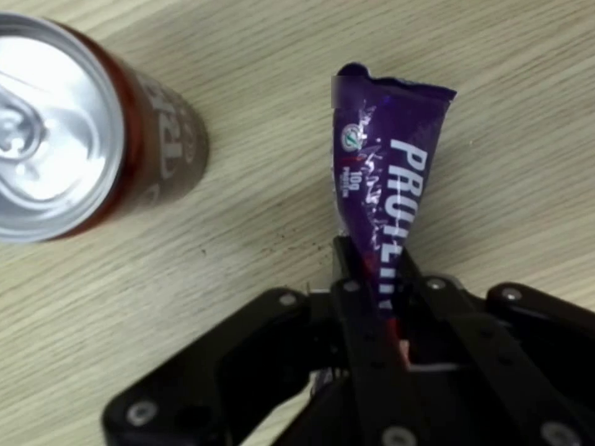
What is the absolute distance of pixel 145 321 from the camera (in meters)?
0.218

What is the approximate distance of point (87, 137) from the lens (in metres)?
0.107

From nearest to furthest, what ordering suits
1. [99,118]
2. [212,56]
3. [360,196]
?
[99,118]
[360,196]
[212,56]

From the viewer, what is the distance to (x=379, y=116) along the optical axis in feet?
0.440

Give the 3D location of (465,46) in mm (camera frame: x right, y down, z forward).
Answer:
(76, -79, 205)

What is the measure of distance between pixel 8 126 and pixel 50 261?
0.125m

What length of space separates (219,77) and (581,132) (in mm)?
168

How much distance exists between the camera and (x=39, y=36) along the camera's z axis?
10.3 cm

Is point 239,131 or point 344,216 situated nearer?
point 344,216

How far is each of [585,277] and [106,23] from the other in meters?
0.252

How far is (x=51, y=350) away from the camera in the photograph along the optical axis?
0.719 ft

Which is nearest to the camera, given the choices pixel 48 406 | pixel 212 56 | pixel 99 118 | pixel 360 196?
pixel 99 118

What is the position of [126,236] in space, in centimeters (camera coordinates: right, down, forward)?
(-8.1, 0.7, 21.2)

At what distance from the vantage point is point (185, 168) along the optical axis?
6.51 inches

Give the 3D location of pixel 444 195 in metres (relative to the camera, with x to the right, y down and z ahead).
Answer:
(0.069, -0.013, 0.214)

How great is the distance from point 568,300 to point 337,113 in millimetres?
159

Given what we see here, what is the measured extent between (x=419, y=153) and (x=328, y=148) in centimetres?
7.6

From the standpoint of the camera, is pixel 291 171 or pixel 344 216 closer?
pixel 344 216

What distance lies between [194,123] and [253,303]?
0.310 feet

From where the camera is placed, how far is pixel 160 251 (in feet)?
0.701

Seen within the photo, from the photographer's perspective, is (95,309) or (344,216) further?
(95,309)

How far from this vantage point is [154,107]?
127 mm

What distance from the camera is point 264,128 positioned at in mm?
207
